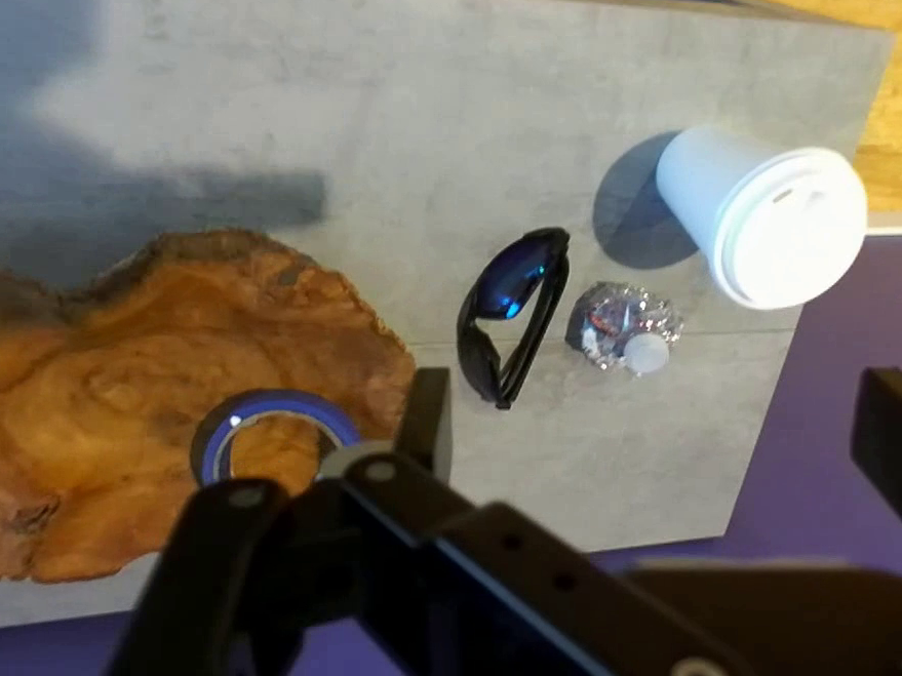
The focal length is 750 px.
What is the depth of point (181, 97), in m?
0.40
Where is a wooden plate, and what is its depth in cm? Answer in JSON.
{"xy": [109, 378], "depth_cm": 44.2}
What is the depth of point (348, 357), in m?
0.46
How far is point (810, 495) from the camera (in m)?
0.77
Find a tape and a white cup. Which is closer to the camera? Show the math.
Tape: pixel (292, 405), depth: about 47.9 cm
White cup: pixel (722, 194), depth: about 39.6 cm
Depths: 39.6 < 47.9
Answer: white cup
